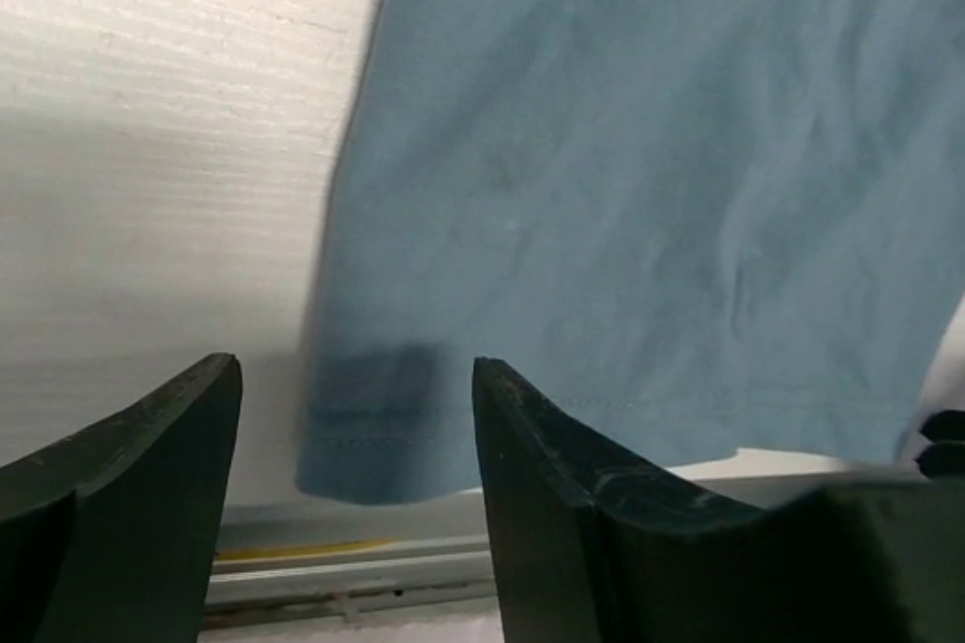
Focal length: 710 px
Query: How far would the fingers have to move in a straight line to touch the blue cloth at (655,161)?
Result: roughly 9.6 cm
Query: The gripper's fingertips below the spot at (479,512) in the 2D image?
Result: no
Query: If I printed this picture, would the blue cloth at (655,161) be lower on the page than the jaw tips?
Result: no
